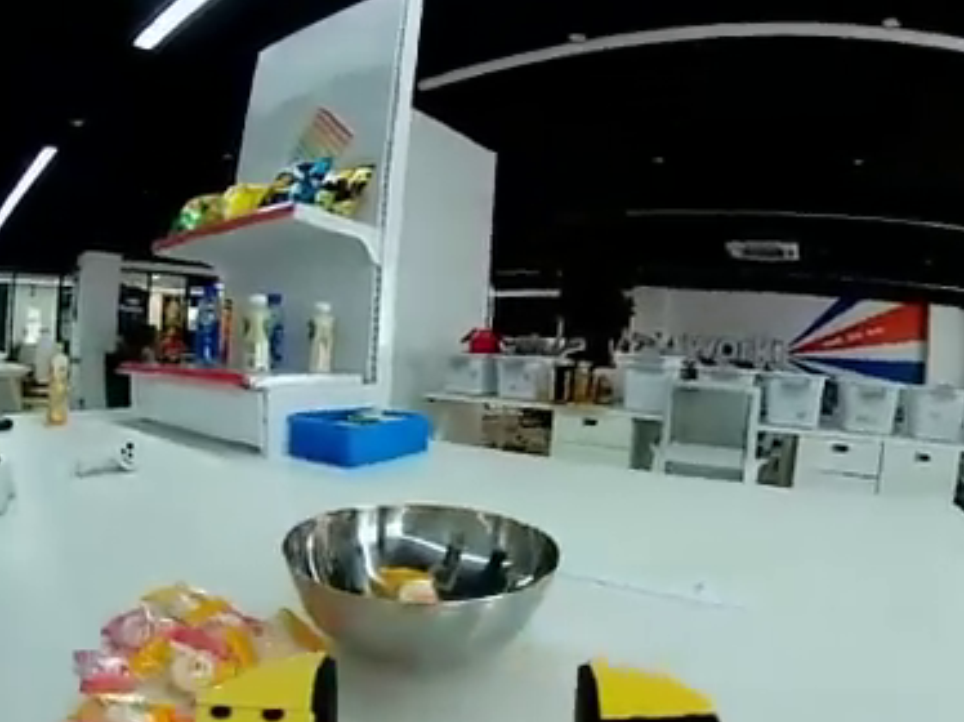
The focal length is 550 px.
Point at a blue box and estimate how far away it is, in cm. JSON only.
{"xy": [362, 437], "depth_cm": 105.0}
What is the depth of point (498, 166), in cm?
438.2
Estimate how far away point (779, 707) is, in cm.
29.1
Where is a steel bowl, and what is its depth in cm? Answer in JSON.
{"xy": [418, 571], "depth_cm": 45.2}
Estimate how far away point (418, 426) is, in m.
1.21
